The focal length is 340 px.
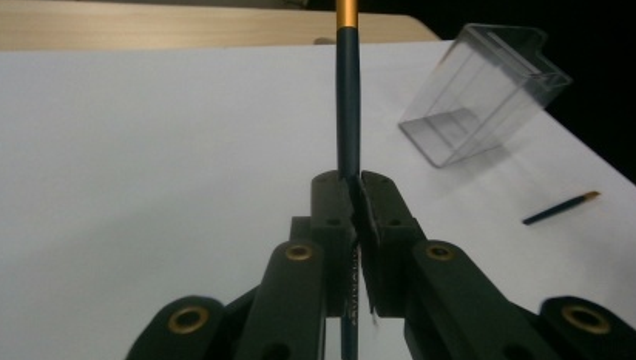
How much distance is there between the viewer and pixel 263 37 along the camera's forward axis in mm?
358

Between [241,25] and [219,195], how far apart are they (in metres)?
0.239

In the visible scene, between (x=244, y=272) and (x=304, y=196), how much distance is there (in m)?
0.066

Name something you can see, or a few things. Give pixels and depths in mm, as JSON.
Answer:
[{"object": "pencil", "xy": [346, 95], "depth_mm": 90}]

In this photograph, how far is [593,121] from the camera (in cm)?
73.0

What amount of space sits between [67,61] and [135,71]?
0.131ft

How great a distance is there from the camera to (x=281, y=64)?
0.997 ft

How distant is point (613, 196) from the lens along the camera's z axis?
37.3cm

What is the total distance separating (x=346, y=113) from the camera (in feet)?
0.294

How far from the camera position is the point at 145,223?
0.565 ft

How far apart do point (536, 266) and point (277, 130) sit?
226 mm

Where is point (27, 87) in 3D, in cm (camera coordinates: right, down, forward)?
(-17.2, -5.5, 19.5)

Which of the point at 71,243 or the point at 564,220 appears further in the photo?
the point at 564,220

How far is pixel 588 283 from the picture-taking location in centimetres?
26.8

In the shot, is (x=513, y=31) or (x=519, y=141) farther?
(x=519, y=141)

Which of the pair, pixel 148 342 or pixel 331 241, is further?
pixel 331 241

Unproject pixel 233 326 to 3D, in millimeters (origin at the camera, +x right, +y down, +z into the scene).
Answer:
(-15, 27, 60)

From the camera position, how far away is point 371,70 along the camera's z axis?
358mm
